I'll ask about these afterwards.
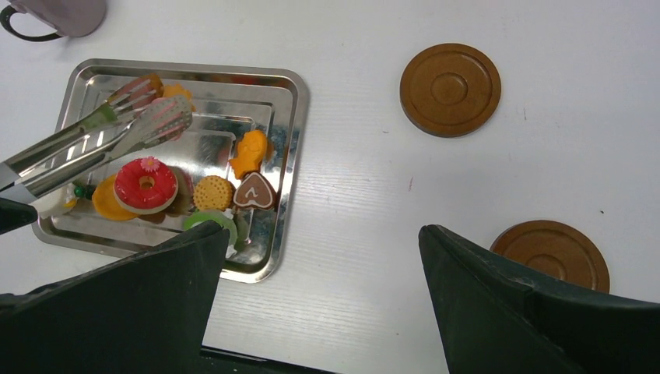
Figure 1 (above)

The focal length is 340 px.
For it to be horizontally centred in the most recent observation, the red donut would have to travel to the right.
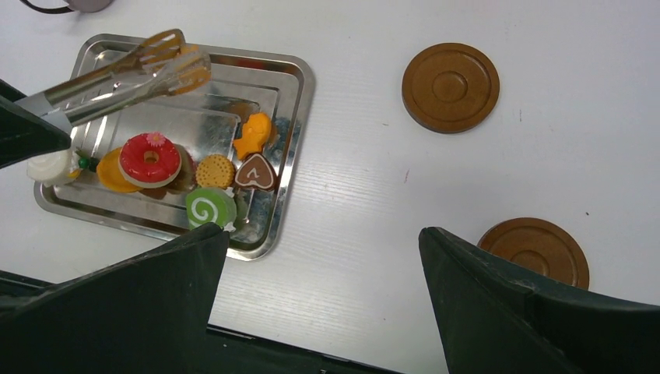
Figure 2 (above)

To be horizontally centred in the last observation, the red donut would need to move right.
